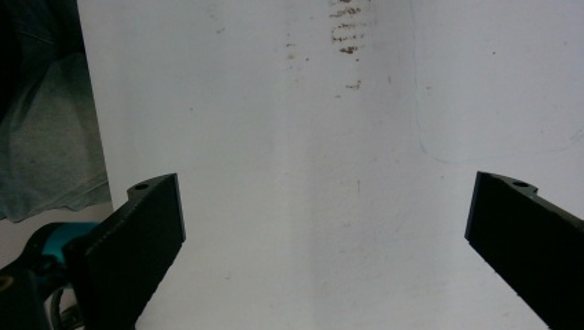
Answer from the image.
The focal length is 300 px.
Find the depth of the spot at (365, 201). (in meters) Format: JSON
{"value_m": 0.296}
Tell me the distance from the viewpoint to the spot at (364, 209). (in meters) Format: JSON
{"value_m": 0.297}
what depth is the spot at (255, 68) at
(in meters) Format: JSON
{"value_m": 0.277}
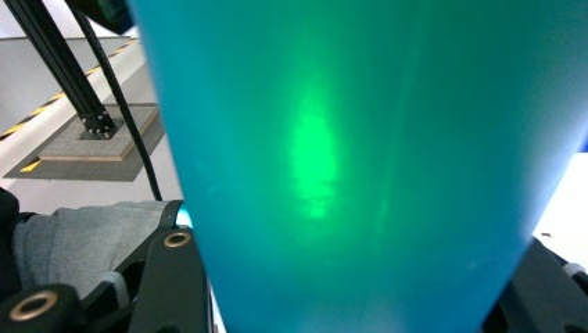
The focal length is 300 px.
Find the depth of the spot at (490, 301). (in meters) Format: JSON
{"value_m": 0.066}
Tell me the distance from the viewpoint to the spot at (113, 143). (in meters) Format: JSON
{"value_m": 1.362}
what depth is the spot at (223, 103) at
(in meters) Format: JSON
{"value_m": 0.043}
